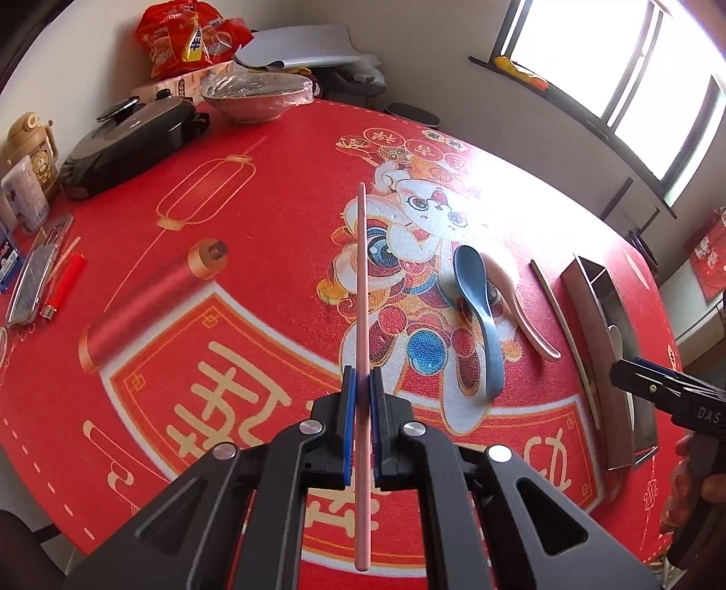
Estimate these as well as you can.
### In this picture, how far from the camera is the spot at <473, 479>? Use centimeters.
6.5 cm

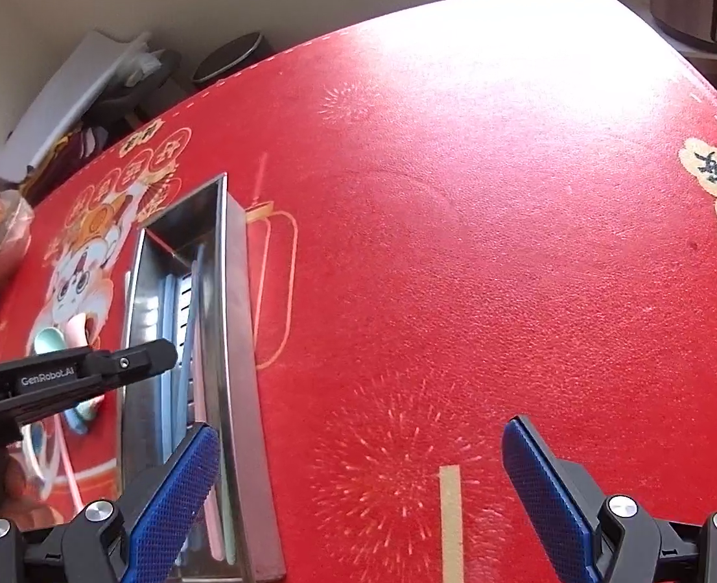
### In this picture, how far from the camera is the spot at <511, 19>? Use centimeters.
34.2 cm

